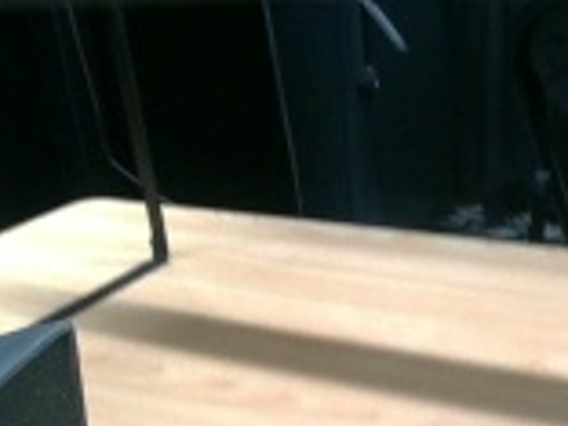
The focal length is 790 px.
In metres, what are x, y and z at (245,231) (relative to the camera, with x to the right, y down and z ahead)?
(-0.022, 0.012, 0.498)

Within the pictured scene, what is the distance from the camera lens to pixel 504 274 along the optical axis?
39.7 centimetres

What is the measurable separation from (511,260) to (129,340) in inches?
7.82

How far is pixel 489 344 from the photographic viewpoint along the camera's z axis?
33.4 cm

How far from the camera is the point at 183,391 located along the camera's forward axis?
1.084 ft

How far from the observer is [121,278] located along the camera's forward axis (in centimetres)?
44.7

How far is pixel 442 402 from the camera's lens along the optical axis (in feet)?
0.978

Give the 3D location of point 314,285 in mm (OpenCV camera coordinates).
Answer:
(17, 38, 411)

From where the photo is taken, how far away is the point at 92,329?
1.295ft

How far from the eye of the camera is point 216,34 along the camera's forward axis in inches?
54.87

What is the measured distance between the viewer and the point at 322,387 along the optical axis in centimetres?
31.8

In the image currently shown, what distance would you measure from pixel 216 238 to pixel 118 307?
0.094m

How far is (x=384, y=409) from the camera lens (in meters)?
0.300

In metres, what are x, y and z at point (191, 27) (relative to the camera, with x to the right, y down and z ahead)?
(-0.150, -0.311, 1.412)
